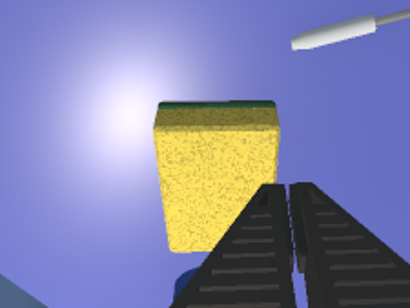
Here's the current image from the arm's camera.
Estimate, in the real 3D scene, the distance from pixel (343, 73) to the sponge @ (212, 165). 8.1 cm
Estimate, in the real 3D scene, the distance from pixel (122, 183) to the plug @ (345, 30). 15.4 cm
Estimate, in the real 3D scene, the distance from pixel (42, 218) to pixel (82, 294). 8.4 cm
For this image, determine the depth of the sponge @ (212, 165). 22.0 cm
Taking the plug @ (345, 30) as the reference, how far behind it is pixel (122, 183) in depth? 7.8 cm
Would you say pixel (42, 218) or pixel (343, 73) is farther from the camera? Pixel (42, 218)
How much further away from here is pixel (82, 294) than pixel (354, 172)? 8.6 cm
